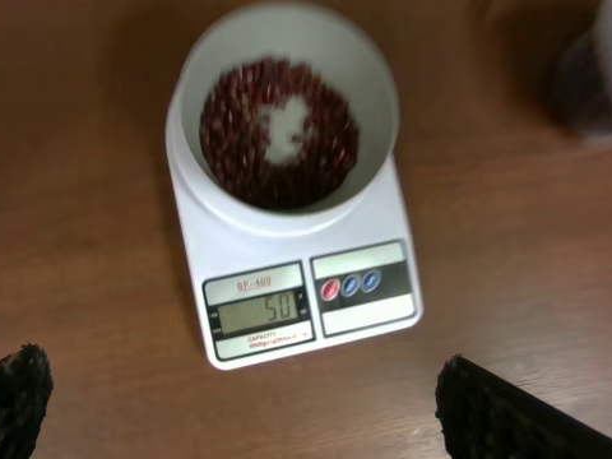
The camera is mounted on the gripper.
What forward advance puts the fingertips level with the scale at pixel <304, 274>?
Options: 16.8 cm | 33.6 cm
16.8 cm
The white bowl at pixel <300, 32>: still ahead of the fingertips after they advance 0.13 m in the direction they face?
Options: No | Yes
Yes
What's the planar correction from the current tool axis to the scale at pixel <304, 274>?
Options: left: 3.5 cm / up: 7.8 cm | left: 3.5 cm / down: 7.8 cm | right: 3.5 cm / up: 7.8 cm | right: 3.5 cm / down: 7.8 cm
right: 3.5 cm / down: 7.8 cm
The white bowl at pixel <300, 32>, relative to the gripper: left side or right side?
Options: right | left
right
